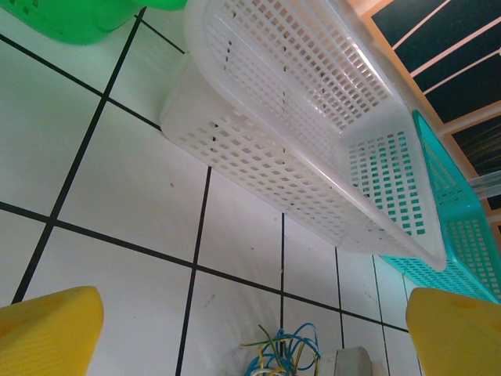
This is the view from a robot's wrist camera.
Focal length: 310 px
Should the end effector go left or right so it's aligned with the teal basket @ [472, 273]?
1: left
2: right
2
Estimate how far the white basket @ [280, 101] sits to the left or right of the gripper tips.
1: 3.7 centimetres right
2: 3.7 centimetres left
1
What distance is the white basket @ [280, 101] from the camera at?
1: 39.7 centimetres
2: 19.2 centimetres
1
Depth of the teal basket @ [472, 273] from the viewer?
1: 39.6 centimetres
2: 82.6 centimetres
3: 19.0 centimetres
1
